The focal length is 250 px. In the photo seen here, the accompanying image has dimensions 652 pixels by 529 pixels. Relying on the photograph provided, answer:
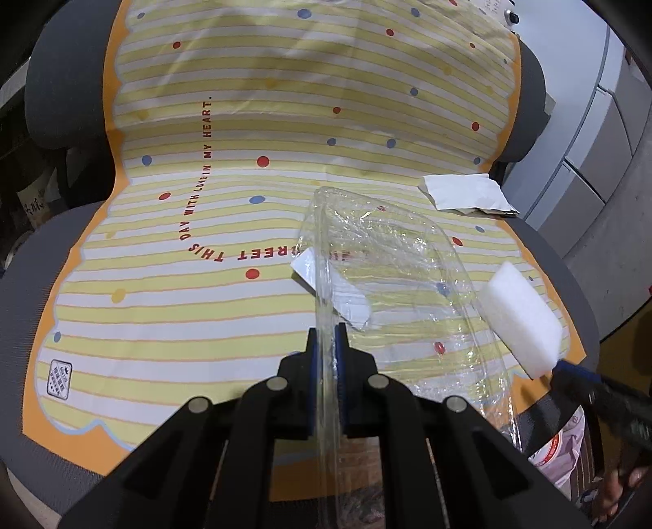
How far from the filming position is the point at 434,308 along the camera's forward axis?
175 mm

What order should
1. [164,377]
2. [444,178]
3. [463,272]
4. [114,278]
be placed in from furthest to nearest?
[444,178], [463,272], [114,278], [164,377]

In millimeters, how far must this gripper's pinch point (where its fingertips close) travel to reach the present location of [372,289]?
61

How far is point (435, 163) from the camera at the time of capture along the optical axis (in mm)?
329

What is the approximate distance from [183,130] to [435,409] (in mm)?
340

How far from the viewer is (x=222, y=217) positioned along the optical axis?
0.211m

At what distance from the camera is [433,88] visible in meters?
0.234

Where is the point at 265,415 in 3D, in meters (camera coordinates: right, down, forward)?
(-0.017, 0.040, 0.062)

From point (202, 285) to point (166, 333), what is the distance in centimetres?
4.3

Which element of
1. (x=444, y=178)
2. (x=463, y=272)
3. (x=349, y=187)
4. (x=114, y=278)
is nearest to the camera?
(x=114, y=278)

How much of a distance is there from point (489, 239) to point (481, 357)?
0.689ft

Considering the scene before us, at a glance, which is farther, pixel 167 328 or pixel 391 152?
pixel 391 152

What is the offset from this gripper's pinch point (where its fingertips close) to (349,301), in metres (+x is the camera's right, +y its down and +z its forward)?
(0.016, -0.017, 0.034)

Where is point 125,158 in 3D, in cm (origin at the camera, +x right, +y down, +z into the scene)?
(-26.3, -15.3, 22.6)

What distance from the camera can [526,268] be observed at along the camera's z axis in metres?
0.263

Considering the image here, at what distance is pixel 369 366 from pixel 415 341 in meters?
0.077

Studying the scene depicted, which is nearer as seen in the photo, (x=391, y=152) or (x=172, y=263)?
(x=172, y=263)

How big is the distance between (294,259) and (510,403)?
19.4 centimetres

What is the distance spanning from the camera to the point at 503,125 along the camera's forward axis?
0.911ft

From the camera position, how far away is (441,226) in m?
0.279

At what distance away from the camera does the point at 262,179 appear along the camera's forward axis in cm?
27.0

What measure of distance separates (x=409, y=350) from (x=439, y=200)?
0.246m

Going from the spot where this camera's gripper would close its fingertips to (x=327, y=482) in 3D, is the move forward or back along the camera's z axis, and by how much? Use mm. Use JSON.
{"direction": "back", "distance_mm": 40}

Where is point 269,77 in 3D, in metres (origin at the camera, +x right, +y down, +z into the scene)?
(-0.061, -0.216, 0.206)

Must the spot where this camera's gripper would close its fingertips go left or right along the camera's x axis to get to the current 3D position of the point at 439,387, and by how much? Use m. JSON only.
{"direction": "right", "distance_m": 0.071}

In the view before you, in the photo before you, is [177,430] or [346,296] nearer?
[177,430]

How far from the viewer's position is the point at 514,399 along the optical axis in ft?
0.457
